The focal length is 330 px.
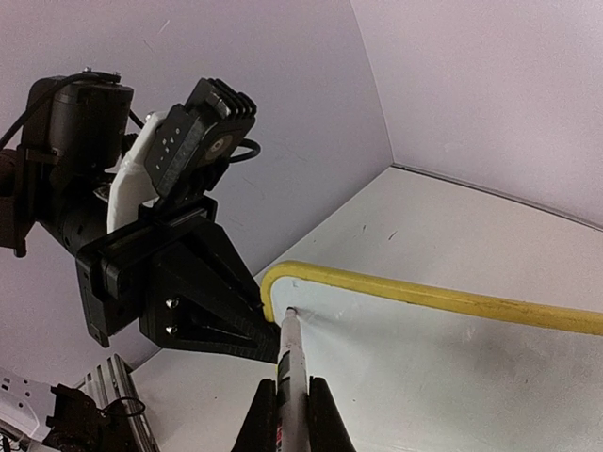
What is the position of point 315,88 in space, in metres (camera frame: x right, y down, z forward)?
(0.040, -0.265, 0.580)

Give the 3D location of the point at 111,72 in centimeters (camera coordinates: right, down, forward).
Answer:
(-26.0, -22.1, 37.5)

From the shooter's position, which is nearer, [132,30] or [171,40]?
[132,30]

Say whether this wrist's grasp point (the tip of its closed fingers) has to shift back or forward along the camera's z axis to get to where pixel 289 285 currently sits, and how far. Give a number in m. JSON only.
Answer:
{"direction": "forward", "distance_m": 0.047}

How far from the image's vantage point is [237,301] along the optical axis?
157 mm

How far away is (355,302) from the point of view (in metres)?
0.121

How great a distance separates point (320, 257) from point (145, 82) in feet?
1.354

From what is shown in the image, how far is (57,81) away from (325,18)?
21.21 inches

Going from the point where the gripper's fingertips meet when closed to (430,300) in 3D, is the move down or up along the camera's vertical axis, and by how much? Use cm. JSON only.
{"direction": "up", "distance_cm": 2.6}

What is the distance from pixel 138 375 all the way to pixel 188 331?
0.439m

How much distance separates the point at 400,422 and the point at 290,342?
0.208 ft

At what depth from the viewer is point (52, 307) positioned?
16.46 inches

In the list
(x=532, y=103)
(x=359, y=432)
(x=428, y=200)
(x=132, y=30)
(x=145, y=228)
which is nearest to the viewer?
(x=359, y=432)

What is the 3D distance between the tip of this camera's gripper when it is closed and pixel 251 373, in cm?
38.3

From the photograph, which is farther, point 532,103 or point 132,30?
point 532,103

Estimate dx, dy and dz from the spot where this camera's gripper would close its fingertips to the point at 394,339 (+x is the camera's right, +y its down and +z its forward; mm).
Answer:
(35, -10, 18)

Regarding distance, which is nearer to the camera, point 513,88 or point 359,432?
point 359,432

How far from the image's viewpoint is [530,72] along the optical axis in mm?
375

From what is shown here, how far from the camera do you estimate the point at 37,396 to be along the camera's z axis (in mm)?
265

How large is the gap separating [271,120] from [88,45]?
333 millimetres

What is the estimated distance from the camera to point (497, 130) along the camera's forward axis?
0.492 meters

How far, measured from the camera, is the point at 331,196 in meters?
0.691

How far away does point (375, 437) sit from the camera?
0.131m

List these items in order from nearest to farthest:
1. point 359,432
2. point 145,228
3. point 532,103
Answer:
point 359,432, point 145,228, point 532,103

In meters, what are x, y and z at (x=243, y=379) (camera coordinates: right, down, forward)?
(-0.074, 0.220, 0.433)

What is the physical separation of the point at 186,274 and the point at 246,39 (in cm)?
46.5

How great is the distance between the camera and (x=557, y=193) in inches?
17.79
